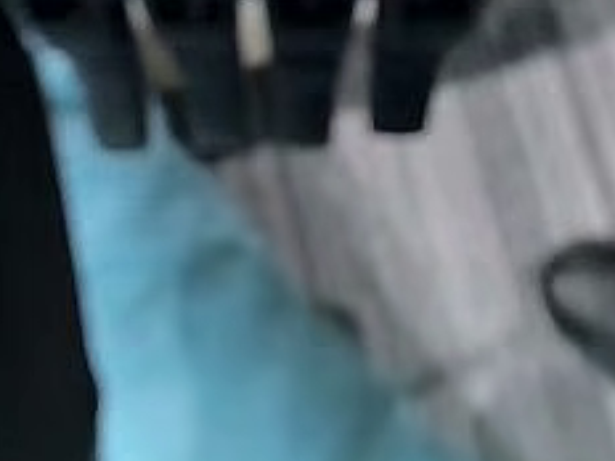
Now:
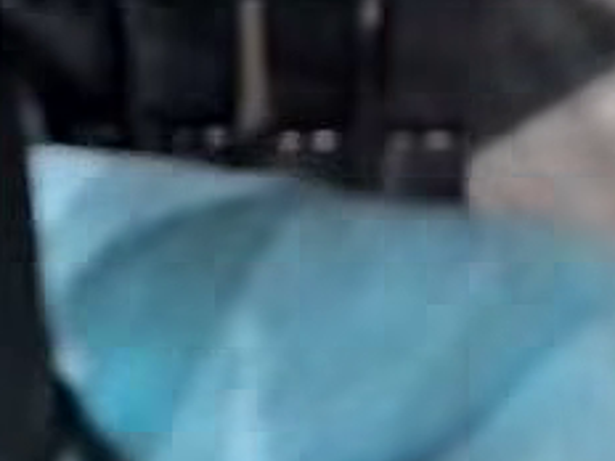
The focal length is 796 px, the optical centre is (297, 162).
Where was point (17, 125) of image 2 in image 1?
moved
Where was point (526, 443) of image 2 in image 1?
[105, 259]
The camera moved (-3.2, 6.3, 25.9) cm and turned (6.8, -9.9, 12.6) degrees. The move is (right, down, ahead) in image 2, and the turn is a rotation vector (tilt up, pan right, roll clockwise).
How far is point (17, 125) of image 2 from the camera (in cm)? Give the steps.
In image 1: it moved, so can't triangulate
Depth by eye ≈ 7.0 cm
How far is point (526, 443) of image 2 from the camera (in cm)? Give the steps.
In image 1: (105, 259)
Lens distortion: small
Without the rotation = (105, 259) rotated by (-6.8, 9.9, -12.6) degrees = (278, 378)
Parallax in x = 278 − 526 = -248 px
Pixels from centre = 278 − 297 = -19 px
Depth = (focal length × move right − pixels from centre × move ahead) / parallax = (796 × (-3.2) − (-19) × 25.9) / (-248) = (-2547.2 − (-492.1)) / (-248) = -2055.1 / (-248) = 8.3 cm
